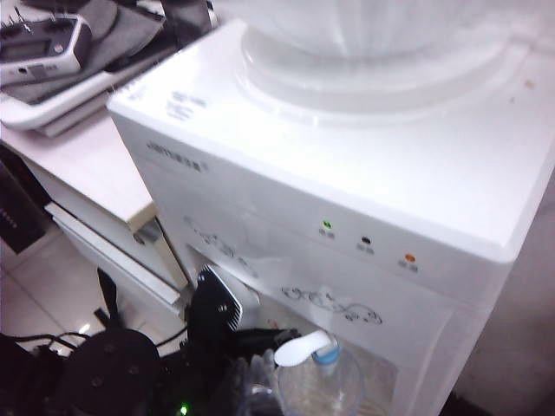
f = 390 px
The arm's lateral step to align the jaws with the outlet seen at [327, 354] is 43 mm to the right.
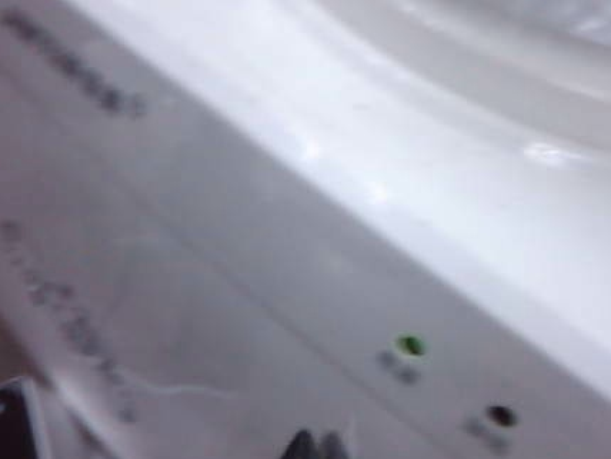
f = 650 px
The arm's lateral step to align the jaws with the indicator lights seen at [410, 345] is 16 mm to the right.
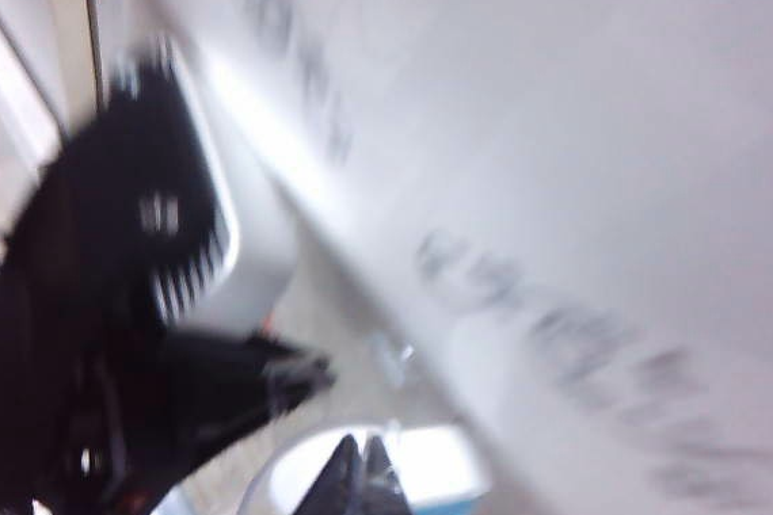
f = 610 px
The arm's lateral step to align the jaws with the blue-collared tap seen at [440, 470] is 14 mm to the right.
